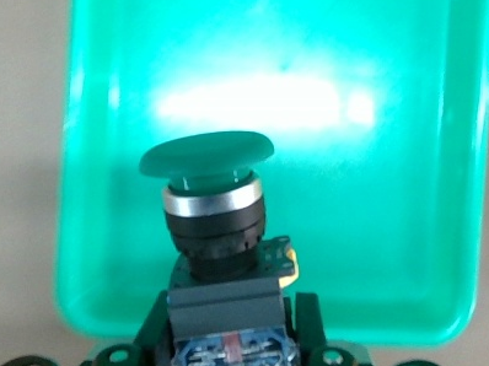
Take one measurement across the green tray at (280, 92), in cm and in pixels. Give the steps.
Real span ≈ 25.1 cm
Endpoints: (69, 82), (488, 103)
Span in pixels = √((488 − 69)² + (103 − 82)²) = 420 px
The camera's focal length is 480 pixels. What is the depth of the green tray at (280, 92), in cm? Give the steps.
Depth = focal length × real span / span in pixels = 480 × 25.1 / 420 = 28.7 cm
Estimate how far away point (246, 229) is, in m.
0.13
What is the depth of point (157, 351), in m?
0.13
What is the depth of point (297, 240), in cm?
30.8
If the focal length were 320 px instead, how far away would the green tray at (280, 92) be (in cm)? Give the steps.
Depth = focal length × real span / span in pixels = 320 × 25.1 / 420 = 19.1 cm
